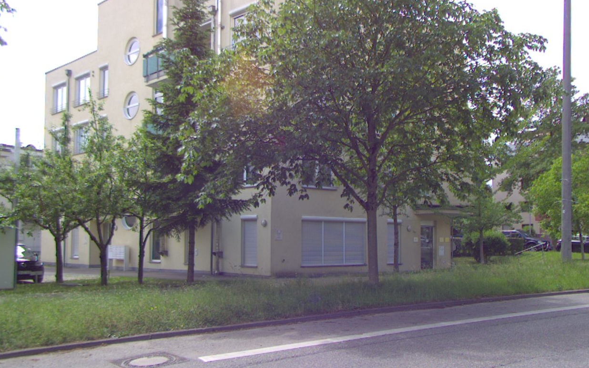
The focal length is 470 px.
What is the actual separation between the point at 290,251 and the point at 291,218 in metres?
1.33

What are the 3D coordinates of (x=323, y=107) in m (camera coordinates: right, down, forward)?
(0.57, -1.41, 9.18)

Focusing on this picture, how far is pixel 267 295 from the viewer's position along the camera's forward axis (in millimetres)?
9787

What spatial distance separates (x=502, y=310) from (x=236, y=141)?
6.17 meters

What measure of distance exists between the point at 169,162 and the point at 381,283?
772 cm

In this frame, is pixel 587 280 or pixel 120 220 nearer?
pixel 587 280

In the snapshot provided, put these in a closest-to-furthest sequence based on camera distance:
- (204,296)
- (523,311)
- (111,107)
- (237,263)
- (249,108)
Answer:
(523,311) → (204,296) → (249,108) → (237,263) → (111,107)

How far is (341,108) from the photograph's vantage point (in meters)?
9.53

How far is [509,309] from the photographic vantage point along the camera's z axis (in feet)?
28.6

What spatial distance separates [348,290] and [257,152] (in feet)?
13.2

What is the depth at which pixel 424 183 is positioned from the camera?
13.5 meters

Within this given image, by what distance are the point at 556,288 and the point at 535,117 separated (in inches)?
1426

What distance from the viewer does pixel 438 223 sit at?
962 inches

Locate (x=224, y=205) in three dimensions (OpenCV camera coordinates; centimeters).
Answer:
(-226, 66, 1505)

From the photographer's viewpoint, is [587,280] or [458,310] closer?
[458,310]

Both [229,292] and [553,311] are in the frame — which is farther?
[229,292]

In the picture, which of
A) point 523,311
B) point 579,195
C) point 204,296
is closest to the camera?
point 523,311

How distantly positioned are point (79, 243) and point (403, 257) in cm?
1881

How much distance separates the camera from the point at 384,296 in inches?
383

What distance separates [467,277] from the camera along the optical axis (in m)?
12.1

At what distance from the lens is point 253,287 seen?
36.3 ft

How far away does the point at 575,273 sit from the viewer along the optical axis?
13066 millimetres

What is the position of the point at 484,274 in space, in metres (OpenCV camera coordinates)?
(5.25, 2.41, 12.82)
